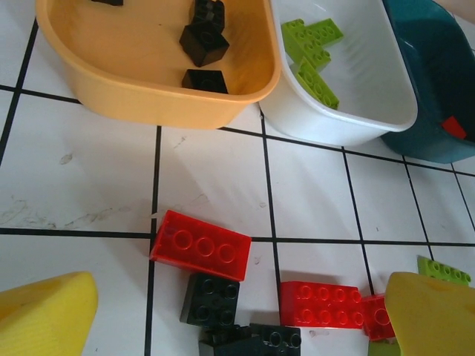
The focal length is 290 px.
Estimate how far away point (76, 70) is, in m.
0.164
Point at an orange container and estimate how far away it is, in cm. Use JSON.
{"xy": [124, 57], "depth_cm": 24.8}
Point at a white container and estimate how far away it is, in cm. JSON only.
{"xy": [365, 74], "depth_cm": 35.1}
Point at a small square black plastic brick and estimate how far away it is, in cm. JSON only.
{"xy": [210, 304], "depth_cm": 18.8}
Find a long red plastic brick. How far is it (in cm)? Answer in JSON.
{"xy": [190, 244], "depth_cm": 19.5}
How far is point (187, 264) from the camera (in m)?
0.189
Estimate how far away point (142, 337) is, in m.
0.183
